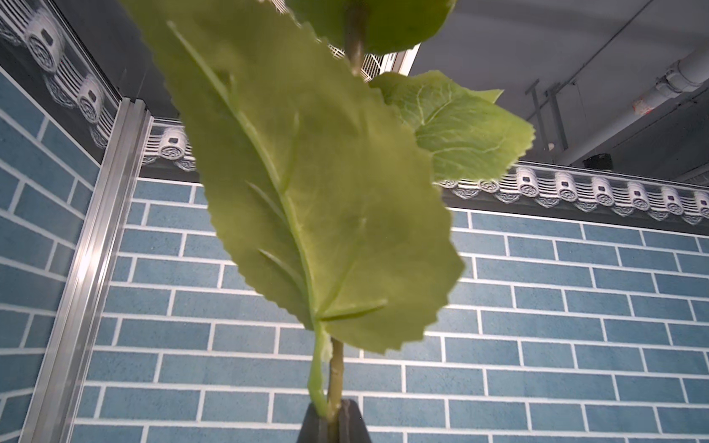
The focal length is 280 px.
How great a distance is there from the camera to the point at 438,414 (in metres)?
0.396

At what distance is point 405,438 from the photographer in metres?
0.377

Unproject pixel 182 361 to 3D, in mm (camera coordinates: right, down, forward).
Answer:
(-234, 177, 357)

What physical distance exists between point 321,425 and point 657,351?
676mm

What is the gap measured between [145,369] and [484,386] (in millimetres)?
478

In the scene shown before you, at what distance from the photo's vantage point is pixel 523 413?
1.375 feet

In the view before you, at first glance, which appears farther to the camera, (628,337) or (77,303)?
(628,337)

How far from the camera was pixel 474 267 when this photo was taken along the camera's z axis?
483mm

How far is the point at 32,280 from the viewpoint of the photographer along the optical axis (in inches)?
11.35

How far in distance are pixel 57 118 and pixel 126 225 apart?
147 millimetres

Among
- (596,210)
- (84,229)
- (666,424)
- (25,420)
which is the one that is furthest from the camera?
(596,210)

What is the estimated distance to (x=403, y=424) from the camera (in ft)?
1.256

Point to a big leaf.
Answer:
(308,181)

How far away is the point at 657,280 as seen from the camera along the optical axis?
1.794ft

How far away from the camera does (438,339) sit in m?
0.431

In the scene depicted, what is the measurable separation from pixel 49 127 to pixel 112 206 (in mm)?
108

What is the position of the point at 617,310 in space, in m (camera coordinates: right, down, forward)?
(0.443, 0.142, 0.509)

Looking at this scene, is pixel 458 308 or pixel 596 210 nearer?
pixel 458 308
